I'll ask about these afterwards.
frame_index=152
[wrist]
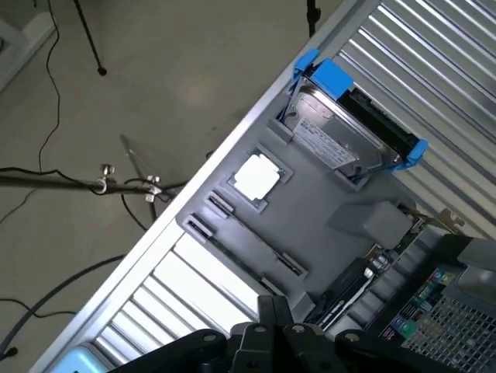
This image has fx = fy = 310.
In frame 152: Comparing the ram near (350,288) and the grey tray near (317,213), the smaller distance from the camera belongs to the ram.
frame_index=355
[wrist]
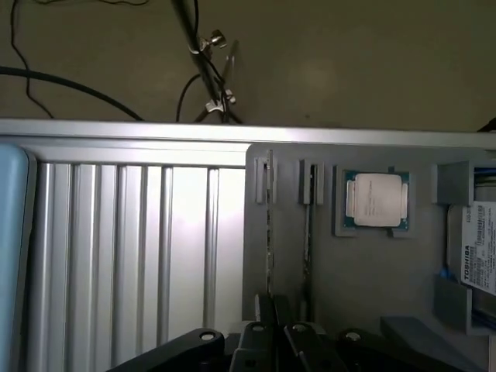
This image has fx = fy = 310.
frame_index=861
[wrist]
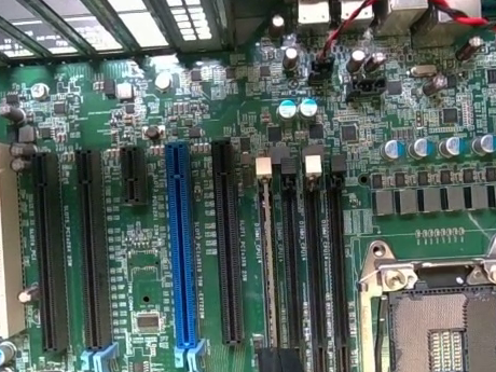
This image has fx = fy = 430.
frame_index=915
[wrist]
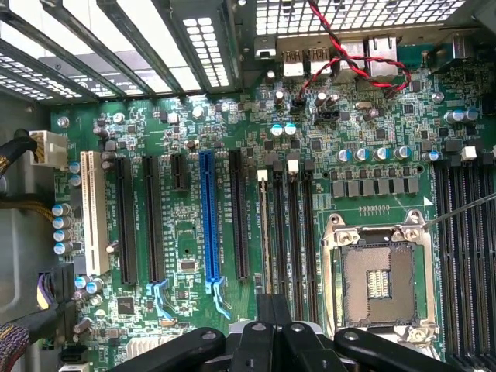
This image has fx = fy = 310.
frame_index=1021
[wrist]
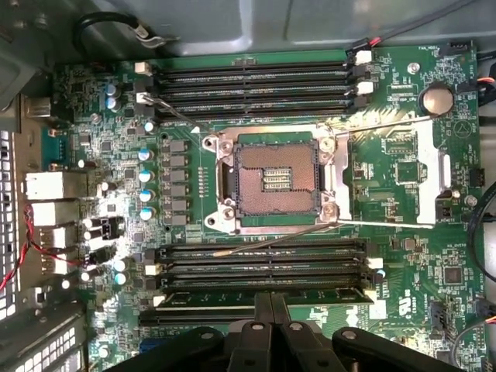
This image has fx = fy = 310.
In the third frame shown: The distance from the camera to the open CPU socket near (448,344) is 0.19 m.
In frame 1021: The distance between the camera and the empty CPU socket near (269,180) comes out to 0.22 m.
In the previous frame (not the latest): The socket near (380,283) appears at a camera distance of 0.22 m.
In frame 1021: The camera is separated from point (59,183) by 0.19 m.
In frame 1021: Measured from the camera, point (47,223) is 0.20 m away.
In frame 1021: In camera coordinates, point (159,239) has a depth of 0.22 m.
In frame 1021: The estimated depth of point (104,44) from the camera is 0.20 m.
